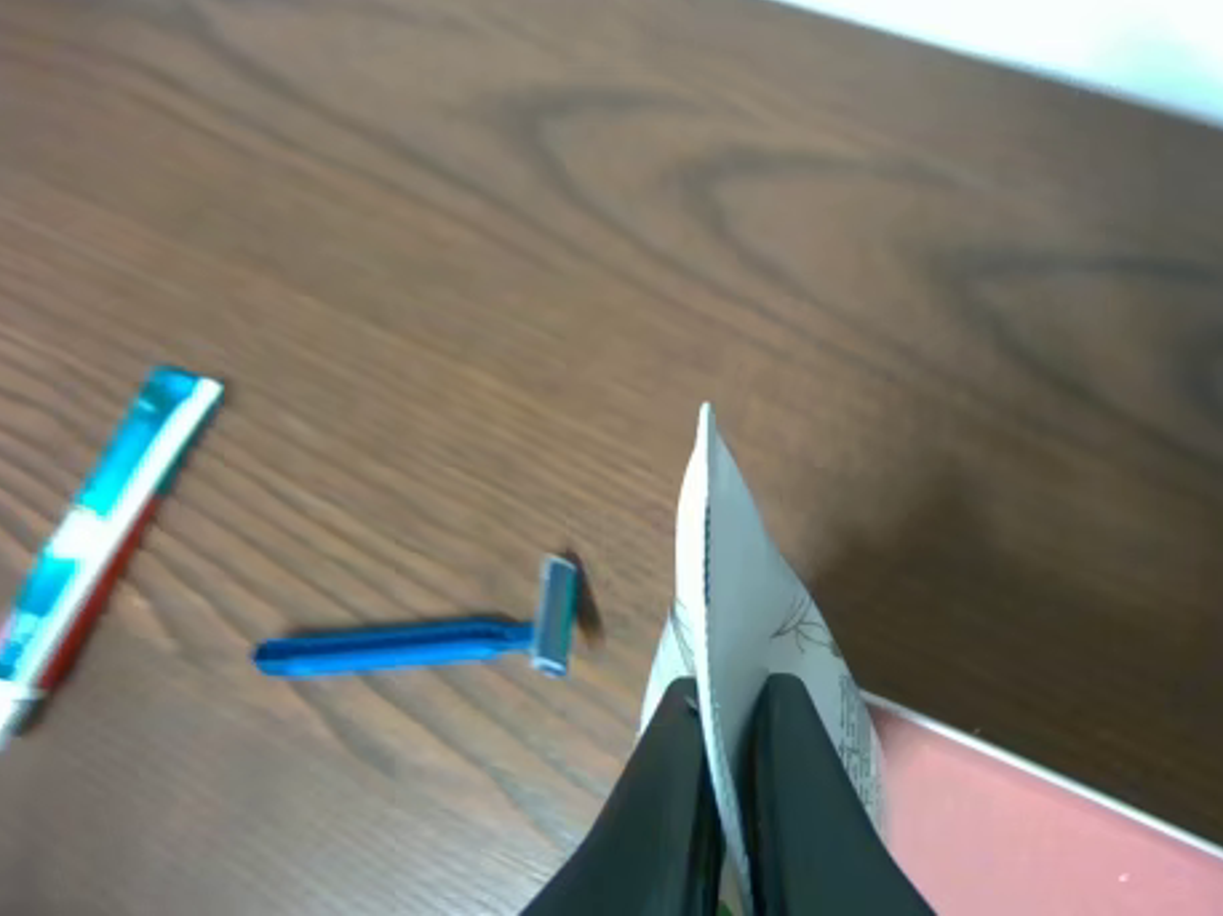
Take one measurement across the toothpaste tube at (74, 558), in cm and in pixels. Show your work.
Real span ≈ 2.5 cm
Edge pixels: (49, 543), (112, 582)
Apparent span = √((112 - 49)² + (582 - 543)²) = 74 px
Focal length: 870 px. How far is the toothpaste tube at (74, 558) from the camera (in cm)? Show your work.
Distance from the camera = focal length × real span / apparent span = 870 × 2.5 / 74 = 29.4 cm
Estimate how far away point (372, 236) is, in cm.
36.0
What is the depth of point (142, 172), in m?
0.380
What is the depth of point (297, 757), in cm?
29.5
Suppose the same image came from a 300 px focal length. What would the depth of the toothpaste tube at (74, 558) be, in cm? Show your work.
Distance from the camera = focal length × real span / apparent span = 300 × 2.5 / 74 = 10.1 cm
